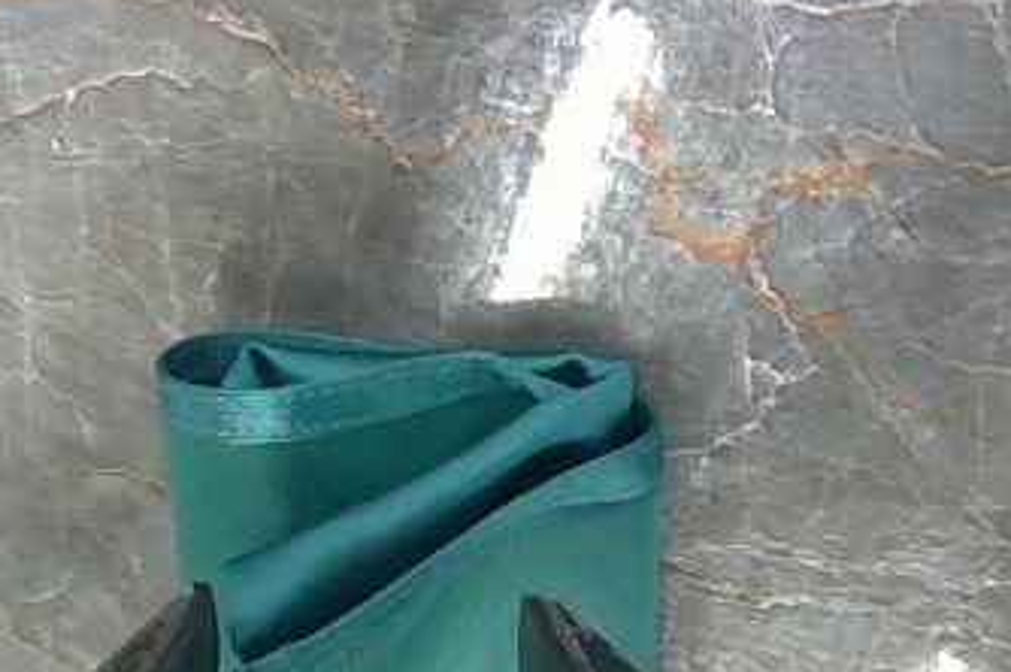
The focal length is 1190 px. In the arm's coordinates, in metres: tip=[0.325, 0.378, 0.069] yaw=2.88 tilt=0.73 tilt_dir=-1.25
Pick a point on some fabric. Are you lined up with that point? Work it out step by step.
Fabric: pixel (376, 500)
Going straight down, the gripper lands at: (445, 561)
Error right in the image ≈ -0.012 m
Error up in the image ≈ 0.008 m
Image right, in the arm's axes = (cos(yaw), sin(yaw)) = (cos(2.88), sin(2.88)) = (-0.966, 0.259)
Image up, in the arm's axes = (-sin(yaw), cos(yaw)) = (-0.259, -0.966)
Move = error right × image right + error up × image up = -0.012 × (-0.966, 0.259) + 0.008 × (-0.259, -0.966) = (0.010, -0.011) m
New position = tip + move = (0.325, 0.378) + (0.010, -0.011) = (0.335, 0.367) m
Distance to move = √(0.010² + (-0.011)²) = 0.015 m
Lined up (within 0.02 m)? 0.015 < 0.02, so yes
